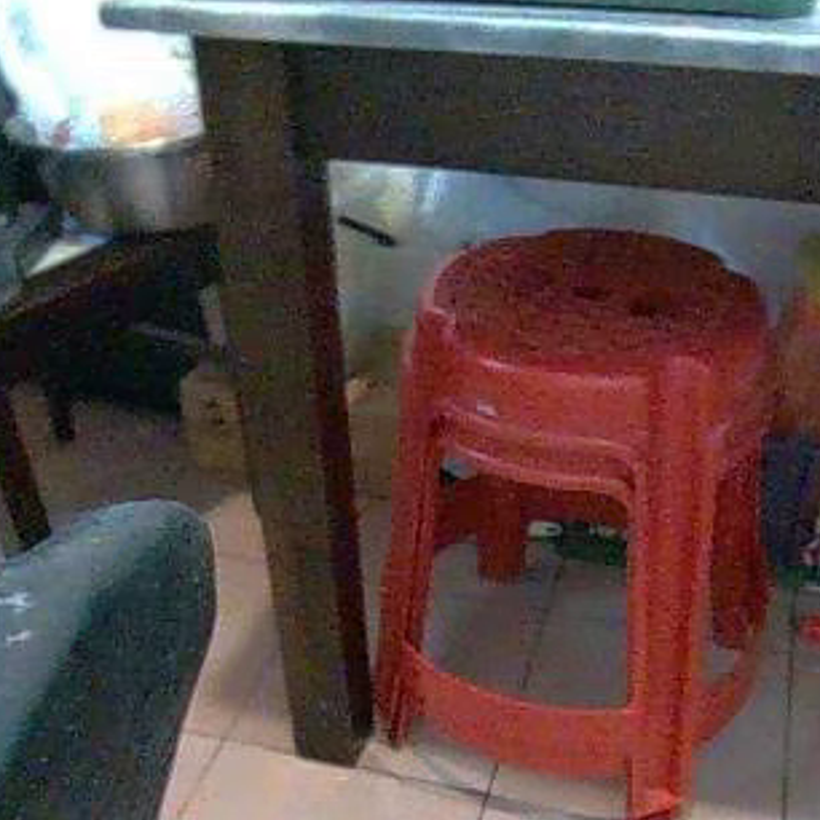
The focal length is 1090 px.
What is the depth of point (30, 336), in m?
0.988
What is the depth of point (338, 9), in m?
0.620
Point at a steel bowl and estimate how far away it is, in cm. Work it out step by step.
Location: (121, 186)
Edge pixels: (105, 232), (111, 147)
Apparent span = sqrt((111 - 105)**2 + (232 - 147)**2) = 85 px
Physical span ~ 8.5 cm
Distance = focal length * physical span / apparent span = 1090 * 8.5 / 85 = 109.0 cm
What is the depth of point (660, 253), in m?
0.953
